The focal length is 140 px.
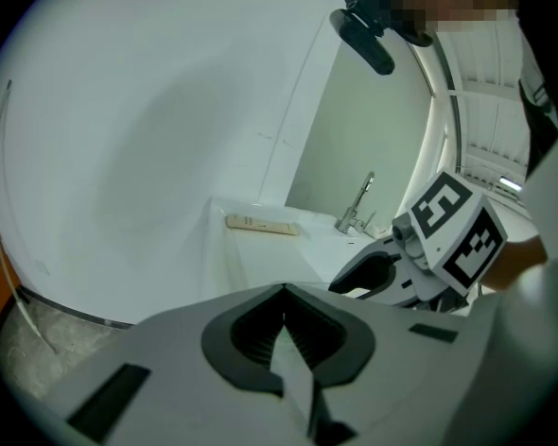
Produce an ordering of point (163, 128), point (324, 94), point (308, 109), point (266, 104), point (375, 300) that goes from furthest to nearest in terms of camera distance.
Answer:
point (324, 94)
point (308, 109)
point (266, 104)
point (163, 128)
point (375, 300)

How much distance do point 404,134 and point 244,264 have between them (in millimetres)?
1456

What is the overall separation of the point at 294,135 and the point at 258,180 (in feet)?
0.561

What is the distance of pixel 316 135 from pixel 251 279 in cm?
65.0

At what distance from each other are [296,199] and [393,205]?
1187mm

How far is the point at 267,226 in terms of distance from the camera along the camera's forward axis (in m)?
0.375

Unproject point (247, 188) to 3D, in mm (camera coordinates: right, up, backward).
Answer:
(-91, 98, -395)

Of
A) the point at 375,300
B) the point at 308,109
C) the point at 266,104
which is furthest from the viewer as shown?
the point at 308,109

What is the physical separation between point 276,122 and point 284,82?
0.118 metres

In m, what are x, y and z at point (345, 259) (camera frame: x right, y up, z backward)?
(0.235, -0.131, -0.471)

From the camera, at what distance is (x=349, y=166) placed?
74.1 centimetres

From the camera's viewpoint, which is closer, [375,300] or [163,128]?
[375,300]

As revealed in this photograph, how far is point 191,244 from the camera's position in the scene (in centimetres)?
40.0

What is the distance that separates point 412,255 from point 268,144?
0.389 meters

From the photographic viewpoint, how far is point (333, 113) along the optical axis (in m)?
0.553

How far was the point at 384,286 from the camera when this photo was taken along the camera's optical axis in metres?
0.120

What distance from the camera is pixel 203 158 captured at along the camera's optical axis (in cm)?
31.4

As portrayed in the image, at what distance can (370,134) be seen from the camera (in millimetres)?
686

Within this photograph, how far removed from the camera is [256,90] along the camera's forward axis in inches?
10.93

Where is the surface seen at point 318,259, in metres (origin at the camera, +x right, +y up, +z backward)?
(0.111, -0.104, -0.392)

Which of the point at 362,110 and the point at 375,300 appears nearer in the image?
the point at 375,300

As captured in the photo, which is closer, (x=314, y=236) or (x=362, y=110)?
(x=314, y=236)

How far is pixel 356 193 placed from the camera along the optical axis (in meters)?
0.867
